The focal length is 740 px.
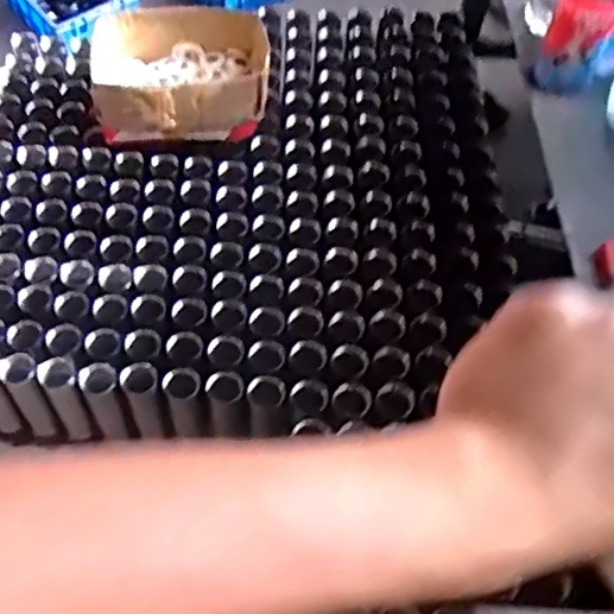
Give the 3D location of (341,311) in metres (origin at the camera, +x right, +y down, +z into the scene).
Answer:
(0.065, 0.010, 1.466)

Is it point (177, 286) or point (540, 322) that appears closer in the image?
point (540, 322)

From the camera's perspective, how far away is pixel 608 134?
1.319 metres

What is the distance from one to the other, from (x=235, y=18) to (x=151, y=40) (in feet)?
0.660

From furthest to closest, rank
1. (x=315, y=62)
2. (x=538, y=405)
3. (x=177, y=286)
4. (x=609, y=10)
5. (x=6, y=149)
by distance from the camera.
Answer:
(x=315, y=62)
(x=6, y=149)
(x=177, y=286)
(x=609, y=10)
(x=538, y=405)

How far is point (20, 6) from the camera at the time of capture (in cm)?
239.5

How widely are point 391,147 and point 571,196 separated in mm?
468

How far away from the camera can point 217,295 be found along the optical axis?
4.856 ft

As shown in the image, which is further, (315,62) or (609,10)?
(315,62)

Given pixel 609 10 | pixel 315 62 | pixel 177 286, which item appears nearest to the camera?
pixel 609 10

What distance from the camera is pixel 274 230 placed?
1565 mm

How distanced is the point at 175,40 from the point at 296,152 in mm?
393

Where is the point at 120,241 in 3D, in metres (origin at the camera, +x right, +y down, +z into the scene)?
(-0.391, -0.137, 1.514)

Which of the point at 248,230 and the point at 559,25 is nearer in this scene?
the point at 559,25

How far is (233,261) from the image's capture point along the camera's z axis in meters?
1.522

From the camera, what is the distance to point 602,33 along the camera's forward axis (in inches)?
49.92

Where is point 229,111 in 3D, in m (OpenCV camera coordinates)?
(-0.169, -0.419, 1.593)

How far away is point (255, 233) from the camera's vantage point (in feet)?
5.149

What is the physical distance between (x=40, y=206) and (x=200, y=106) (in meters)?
0.407

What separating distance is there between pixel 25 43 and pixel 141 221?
26.41 inches

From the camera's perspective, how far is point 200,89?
1.563 meters

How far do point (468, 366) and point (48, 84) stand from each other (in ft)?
5.876

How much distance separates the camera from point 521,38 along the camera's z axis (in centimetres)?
149.9
